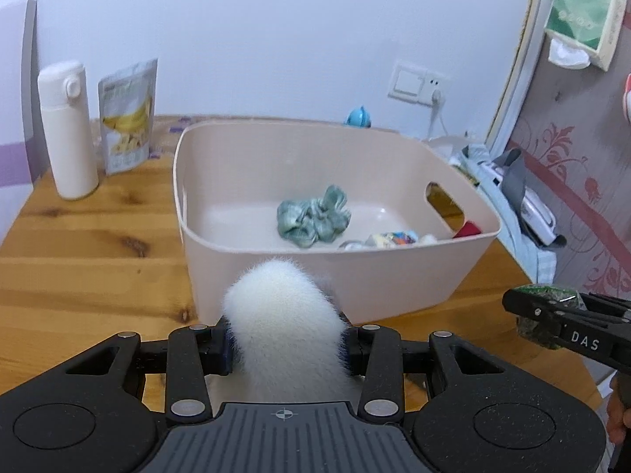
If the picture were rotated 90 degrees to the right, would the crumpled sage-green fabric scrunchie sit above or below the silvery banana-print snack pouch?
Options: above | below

below

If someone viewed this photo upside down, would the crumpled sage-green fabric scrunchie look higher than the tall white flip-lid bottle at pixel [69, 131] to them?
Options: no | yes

yes

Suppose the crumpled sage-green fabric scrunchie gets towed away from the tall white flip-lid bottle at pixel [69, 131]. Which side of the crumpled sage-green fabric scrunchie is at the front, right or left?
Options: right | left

right

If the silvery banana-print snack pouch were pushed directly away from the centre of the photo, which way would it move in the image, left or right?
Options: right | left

left

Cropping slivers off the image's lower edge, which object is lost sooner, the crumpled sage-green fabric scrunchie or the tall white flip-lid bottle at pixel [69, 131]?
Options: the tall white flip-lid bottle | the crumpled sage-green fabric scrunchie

the crumpled sage-green fabric scrunchie

